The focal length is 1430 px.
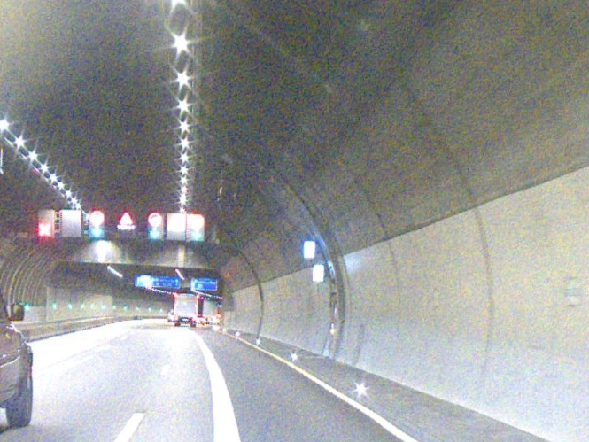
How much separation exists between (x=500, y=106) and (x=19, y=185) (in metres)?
53.0

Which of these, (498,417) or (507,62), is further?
(498,417)

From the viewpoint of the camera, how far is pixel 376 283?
35.8m

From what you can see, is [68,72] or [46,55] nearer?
[46,55]

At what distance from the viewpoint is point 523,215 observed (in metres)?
19.1

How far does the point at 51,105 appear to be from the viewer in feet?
162

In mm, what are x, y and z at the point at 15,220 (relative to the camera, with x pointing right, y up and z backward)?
(-15541, 66, -79324)

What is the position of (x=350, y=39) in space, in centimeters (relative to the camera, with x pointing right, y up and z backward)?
(88, 272, -2282)

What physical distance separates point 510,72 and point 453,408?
7606 millimetres

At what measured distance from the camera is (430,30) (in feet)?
60.6

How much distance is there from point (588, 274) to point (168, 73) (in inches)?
946

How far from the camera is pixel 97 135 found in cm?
5727

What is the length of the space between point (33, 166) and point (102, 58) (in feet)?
79.9

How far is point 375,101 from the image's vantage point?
2461 centimetres

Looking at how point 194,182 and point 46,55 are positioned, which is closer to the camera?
point 46,55

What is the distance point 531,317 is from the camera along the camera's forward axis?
1930 centimetres

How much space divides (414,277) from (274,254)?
36711mm

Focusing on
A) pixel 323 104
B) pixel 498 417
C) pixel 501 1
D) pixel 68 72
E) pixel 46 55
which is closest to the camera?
pixel 501 1

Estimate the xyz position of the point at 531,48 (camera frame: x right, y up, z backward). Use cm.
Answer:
(253, 175, -1543)

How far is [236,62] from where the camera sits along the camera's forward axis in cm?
3239

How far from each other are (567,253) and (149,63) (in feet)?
73.4

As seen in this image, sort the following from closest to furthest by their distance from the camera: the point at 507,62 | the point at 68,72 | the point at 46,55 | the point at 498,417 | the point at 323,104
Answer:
the point at 507,62, the point at 498,417, the point at 323,104, the point at 46,55, the point at 68,72

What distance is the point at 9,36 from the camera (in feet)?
120
